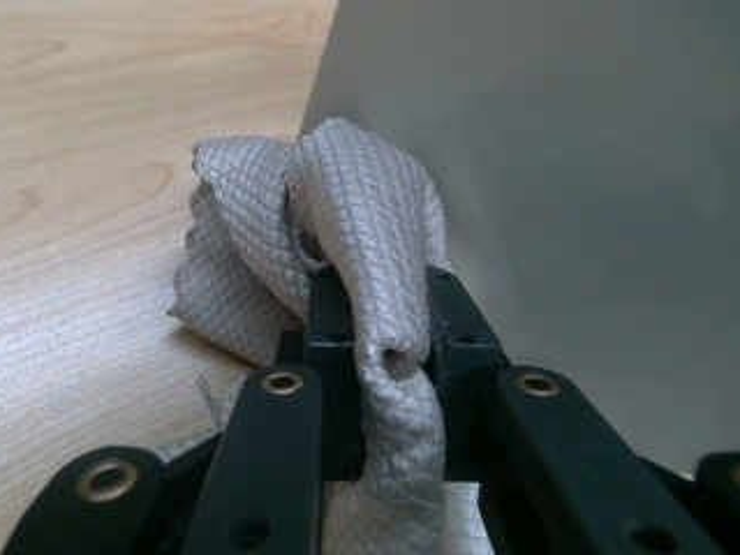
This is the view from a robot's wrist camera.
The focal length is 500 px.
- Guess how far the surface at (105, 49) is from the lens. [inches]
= 7.1
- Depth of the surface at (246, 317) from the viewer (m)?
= 0.130
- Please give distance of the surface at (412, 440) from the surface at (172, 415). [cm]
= 8.6
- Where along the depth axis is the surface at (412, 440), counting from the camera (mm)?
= 77
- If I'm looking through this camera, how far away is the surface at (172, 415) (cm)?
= 13.6
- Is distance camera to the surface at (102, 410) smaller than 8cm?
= no
